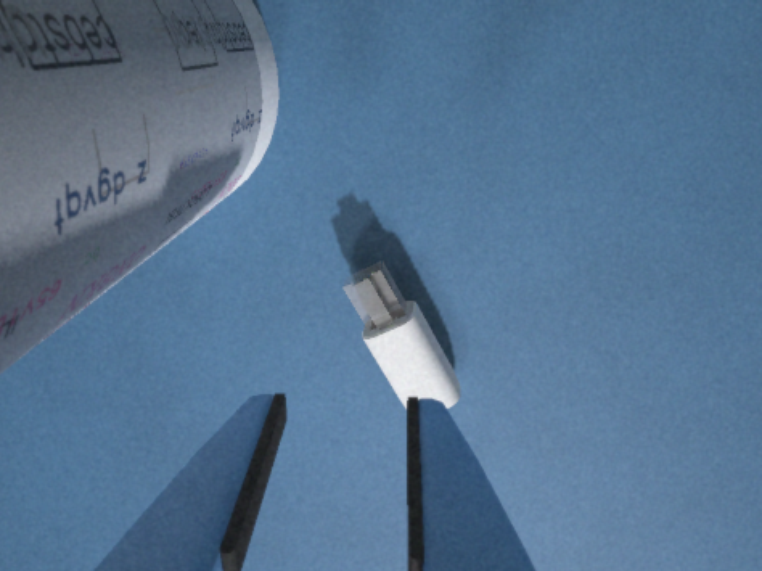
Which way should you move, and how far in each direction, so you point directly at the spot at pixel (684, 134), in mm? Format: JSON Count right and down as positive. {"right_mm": 80, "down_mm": -47}
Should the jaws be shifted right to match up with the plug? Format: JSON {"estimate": true}
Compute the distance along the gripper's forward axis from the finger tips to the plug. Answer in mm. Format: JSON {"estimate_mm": 38}
